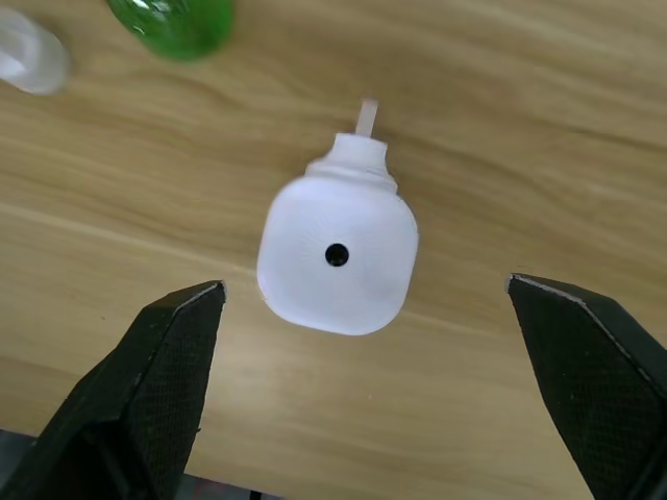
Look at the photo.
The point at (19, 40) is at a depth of 16 centimetres.
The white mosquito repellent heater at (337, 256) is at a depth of 14 centimetres.
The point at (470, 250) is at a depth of 19 centimetres.
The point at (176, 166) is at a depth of 18 centimetres.
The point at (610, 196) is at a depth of 19 centimetres.
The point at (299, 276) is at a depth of 14 centimetres.
